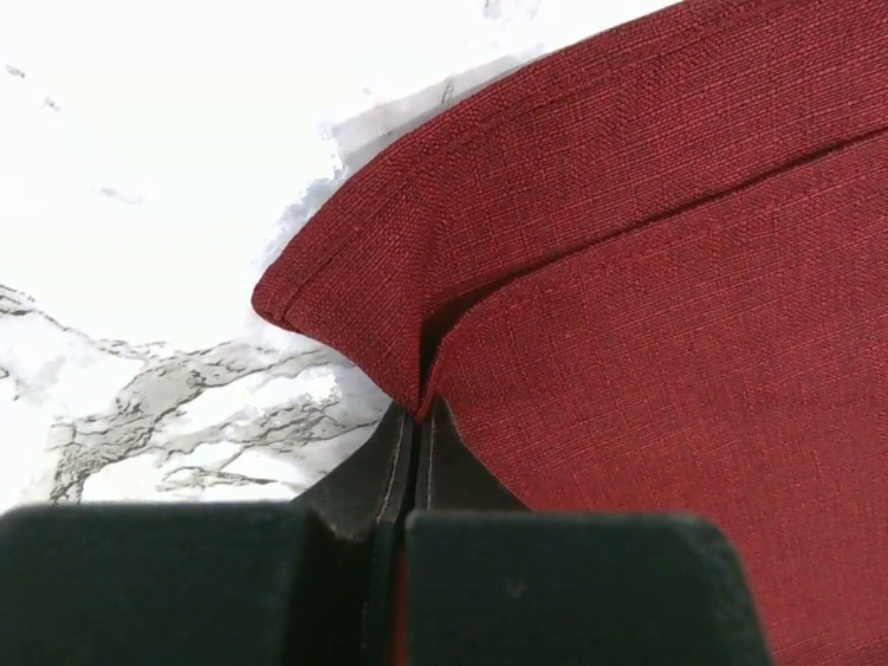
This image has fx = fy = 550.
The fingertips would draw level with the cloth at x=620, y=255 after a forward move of 2.2 cm.
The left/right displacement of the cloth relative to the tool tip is 5.0 cm to the right.
